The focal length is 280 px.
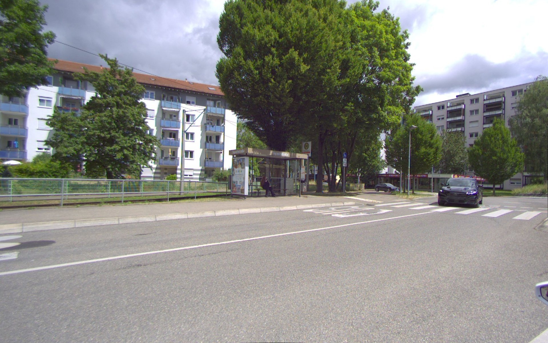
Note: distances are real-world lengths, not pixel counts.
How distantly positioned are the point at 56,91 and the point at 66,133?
2207 centimetres

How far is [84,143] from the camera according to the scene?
20288mm

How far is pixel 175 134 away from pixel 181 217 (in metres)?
37.8

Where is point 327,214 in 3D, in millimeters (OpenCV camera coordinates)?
(1876, 1444, 10340)

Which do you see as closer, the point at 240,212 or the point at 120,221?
the point at 120,221

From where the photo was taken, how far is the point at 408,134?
25.1 meters

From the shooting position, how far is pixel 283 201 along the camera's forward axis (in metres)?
13.1

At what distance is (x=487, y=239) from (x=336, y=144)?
21169 mm

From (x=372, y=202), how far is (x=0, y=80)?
2292cm

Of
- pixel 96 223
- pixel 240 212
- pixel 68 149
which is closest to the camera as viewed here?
pixel 96 223

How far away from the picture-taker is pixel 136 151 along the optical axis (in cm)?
2308

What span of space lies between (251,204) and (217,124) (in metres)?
34.9

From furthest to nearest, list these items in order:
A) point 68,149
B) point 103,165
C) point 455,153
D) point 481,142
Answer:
point 455,153
point 481,142
point 103,165
point 68,149

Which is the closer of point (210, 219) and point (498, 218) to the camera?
point (210, 219)

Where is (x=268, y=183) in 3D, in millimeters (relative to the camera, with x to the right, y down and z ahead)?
(-469, 556, 16330)

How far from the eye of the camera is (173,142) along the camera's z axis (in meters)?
41.3

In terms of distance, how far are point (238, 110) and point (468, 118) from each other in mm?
75566

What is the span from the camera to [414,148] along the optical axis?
25378 mm

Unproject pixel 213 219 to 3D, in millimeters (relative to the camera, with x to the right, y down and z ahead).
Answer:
(-1932, 1351, 8716)

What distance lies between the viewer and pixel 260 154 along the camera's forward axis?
54.2ft

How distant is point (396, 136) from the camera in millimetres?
25333

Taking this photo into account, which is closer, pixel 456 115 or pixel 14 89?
pixel 14 89

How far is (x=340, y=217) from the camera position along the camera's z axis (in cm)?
978
